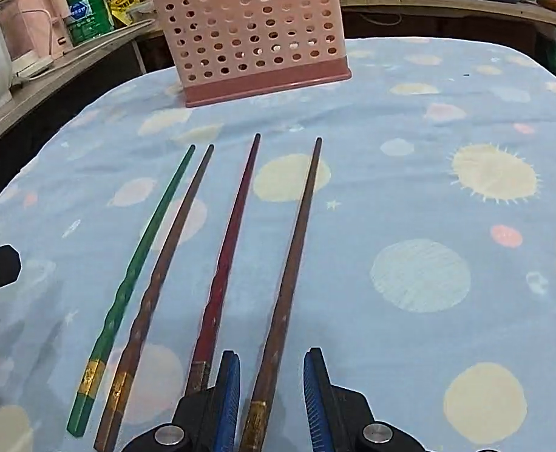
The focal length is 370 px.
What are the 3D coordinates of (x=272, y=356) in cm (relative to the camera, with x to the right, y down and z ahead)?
(-0.2, 5.5, 15.3)

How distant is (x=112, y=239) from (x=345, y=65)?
293 millimetres

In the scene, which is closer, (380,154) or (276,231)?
(276,231)

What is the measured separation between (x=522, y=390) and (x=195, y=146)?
0.290 meters

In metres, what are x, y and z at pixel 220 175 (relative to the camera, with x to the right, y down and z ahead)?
(-0.041, -0.037, 0.269)

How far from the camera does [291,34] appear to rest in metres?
0.351

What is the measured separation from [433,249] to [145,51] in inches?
38.42

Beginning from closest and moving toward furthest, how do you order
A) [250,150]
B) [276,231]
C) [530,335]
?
[530,335] < [276,231] < [250,150]

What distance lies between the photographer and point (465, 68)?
371 mm

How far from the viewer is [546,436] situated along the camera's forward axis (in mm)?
99

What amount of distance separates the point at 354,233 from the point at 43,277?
0.209m

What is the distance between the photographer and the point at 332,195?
228 mm

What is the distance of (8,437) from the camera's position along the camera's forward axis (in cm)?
13.5

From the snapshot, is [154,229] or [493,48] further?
[493,48]

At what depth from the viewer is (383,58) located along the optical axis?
1.380 feet

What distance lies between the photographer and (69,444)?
0.432 feet

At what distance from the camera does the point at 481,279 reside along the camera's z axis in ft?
0.529

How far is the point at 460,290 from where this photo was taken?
16.0cm

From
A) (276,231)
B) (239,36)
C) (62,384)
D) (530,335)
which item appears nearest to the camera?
(530,335)

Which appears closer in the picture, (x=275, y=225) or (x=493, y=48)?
(x=275, y=225)

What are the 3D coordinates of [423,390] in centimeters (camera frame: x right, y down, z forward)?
(5.7, 6.3, 12.8)

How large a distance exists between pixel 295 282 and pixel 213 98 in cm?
28.2

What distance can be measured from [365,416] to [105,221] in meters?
0.236
